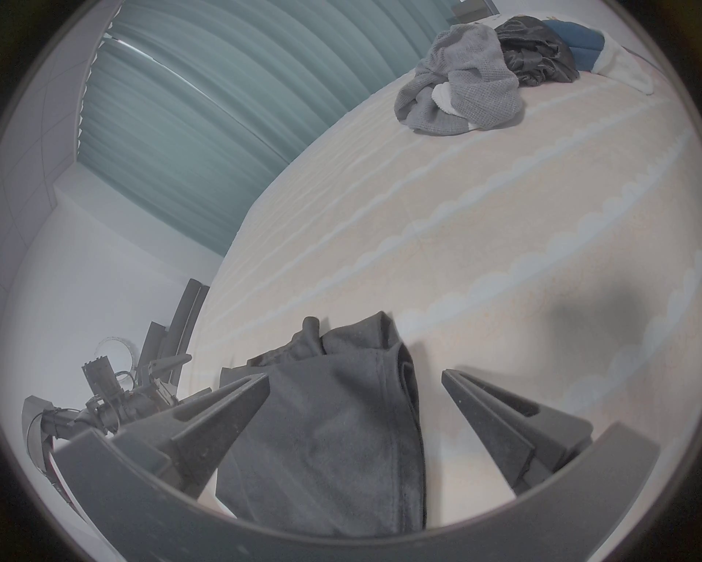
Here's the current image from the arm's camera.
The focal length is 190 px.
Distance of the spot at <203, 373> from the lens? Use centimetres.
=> 39.9
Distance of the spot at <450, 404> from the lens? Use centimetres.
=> 8.6
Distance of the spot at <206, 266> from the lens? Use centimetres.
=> 198.3
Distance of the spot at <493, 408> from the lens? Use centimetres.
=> 5.0
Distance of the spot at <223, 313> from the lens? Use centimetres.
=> 46.1
